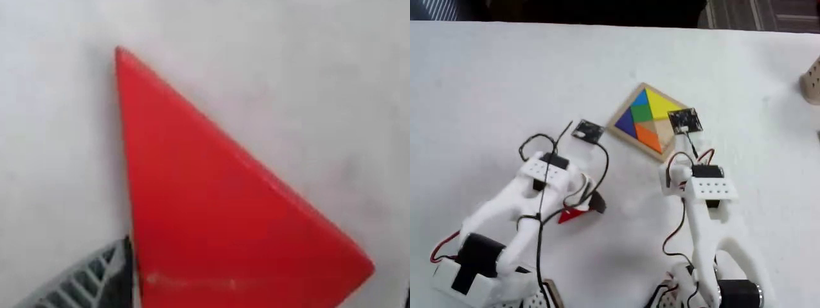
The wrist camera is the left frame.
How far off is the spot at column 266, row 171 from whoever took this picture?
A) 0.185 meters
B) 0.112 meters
B)
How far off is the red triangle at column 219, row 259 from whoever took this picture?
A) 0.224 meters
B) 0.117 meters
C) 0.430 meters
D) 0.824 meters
B)
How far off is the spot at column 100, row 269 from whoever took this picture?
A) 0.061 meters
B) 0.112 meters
B)
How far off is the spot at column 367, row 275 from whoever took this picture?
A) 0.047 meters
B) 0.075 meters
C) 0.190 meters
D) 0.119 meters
D)
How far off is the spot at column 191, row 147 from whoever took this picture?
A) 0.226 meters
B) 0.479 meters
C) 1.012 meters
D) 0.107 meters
D)
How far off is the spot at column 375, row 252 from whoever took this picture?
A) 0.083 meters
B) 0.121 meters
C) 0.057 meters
B)
